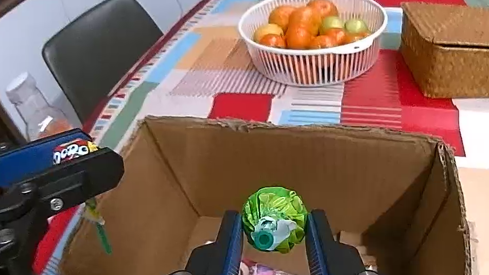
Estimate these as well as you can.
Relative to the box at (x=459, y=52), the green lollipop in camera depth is closer.
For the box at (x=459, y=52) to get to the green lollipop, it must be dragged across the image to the left.
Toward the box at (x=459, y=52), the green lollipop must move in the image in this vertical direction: up.
